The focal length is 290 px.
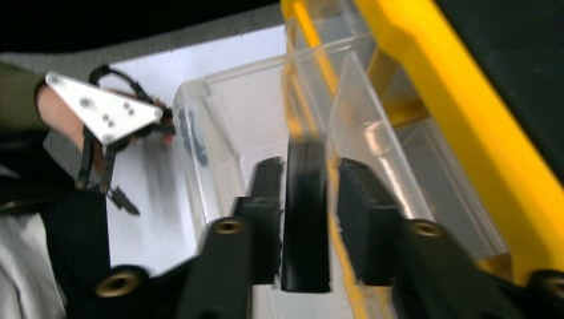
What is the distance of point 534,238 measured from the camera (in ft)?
0.277

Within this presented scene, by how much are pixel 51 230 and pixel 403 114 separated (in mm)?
513

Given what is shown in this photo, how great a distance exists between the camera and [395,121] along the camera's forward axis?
19.8cm

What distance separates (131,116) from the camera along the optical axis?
275mm

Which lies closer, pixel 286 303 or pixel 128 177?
pixel 286 303

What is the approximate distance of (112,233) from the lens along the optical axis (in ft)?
1.272

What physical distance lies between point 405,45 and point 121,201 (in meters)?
0.319

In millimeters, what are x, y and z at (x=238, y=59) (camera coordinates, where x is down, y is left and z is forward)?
(-168, 71, 482)

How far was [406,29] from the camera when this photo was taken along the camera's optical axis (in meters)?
0.109

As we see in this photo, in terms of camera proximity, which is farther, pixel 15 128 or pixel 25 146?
pixel 25 146

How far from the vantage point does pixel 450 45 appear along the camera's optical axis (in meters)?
0.102

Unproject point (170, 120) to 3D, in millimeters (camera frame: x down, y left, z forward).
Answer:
(-48, 135, 353)

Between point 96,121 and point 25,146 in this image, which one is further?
point 25,146

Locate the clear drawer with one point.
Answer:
(220, 133)

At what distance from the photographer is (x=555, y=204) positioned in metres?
0.081

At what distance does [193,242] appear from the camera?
0.383m

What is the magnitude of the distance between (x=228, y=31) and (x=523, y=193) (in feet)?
3.716
